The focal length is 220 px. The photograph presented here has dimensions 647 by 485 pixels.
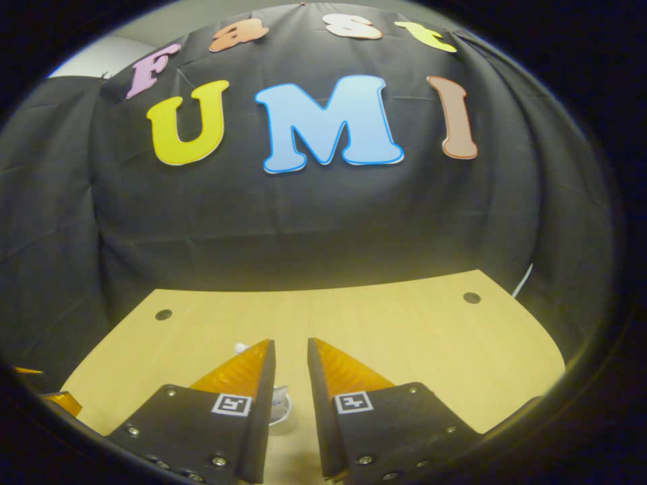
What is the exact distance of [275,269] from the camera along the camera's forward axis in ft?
2.06

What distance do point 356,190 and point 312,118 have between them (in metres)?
0.23

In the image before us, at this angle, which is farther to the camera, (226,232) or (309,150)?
(226,232)

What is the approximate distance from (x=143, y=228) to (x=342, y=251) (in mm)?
679

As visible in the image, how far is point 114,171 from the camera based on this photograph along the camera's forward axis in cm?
50.0

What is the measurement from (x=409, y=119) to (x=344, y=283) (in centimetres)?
54.8

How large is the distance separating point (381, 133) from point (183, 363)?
2.348ft

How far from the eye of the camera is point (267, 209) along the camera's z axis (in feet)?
1.88

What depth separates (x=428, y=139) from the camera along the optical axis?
0.47 m

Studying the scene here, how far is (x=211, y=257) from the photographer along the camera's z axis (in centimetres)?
62.7

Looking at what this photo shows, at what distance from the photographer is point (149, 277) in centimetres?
66.3

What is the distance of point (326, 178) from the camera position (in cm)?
53.5

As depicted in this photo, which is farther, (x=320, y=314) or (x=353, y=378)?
(x=320, y=314)

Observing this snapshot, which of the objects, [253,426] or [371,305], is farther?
[371,305]

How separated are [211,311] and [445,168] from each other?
761mm

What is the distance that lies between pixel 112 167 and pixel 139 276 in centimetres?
52.3

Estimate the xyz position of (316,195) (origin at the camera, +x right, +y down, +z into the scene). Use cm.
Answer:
(-1.5, -13.5, 55.2)

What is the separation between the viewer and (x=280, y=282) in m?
0.65

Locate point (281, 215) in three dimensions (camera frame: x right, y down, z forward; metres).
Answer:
(-0.109, -0.084, 0.576)

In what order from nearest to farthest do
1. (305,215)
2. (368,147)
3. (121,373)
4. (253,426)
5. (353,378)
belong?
(253,426)
(353,378)
(121,373)
(368,147)
(305,215)

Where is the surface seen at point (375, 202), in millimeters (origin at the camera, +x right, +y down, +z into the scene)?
(134, -116, 545)

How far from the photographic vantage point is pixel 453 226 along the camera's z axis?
0.57 meters

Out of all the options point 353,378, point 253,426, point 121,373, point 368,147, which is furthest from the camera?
point 368,147
